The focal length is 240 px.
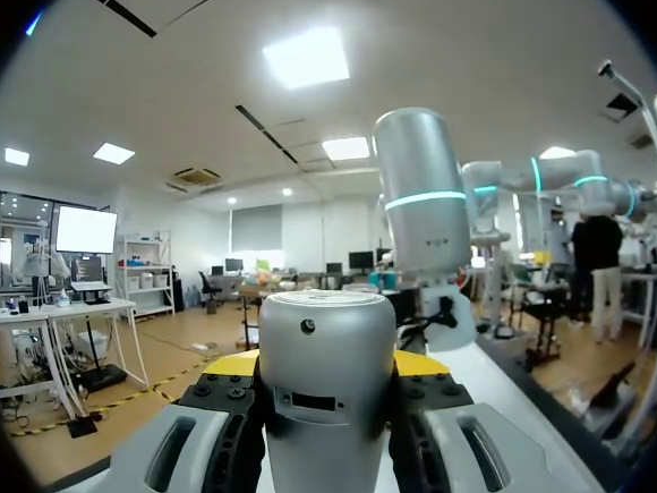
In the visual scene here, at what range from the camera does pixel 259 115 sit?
2283 mm

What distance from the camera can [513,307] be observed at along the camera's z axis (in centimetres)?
201.8

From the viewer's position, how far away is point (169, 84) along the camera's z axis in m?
1.442

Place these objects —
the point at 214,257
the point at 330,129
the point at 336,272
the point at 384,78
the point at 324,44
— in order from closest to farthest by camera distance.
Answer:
the point at 324,44 → the point at 384,78 → the point at 330,129 → the point at 336,272 → the point at 214,257

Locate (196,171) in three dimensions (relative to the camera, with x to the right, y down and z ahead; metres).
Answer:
(-2.264, -1.289, 3.538)

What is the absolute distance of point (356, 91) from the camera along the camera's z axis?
1992 mm

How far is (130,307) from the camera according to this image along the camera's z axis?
4.171 feet

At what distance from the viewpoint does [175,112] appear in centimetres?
187.6

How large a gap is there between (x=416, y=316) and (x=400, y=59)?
7.038 ft

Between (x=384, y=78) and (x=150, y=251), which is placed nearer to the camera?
(x=384, y=78)

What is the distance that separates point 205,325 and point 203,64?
3.633m

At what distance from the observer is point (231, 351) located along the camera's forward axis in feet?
8.089

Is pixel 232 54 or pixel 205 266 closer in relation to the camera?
pixel 232 54

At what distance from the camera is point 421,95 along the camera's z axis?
1.979m

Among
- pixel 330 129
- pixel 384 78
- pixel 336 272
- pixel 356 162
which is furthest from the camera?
pixel 336 272

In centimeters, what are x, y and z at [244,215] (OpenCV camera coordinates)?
(-213.5, -77.8, 579.4)

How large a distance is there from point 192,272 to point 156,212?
5.464 feet

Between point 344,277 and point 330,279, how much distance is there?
0.429 m

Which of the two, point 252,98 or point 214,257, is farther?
point 214,257

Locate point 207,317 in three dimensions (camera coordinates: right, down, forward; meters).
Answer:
(-2.264, 1.331, 3.961)

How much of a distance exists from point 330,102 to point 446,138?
2385 mm

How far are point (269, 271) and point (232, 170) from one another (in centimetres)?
227.9

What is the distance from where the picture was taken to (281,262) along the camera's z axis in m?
5.537
